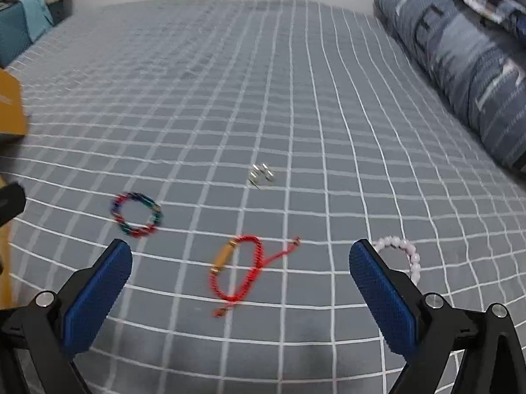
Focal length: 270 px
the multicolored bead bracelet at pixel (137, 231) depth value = 10.7 inches.
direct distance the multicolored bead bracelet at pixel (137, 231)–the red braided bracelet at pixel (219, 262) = 3.8 inches.
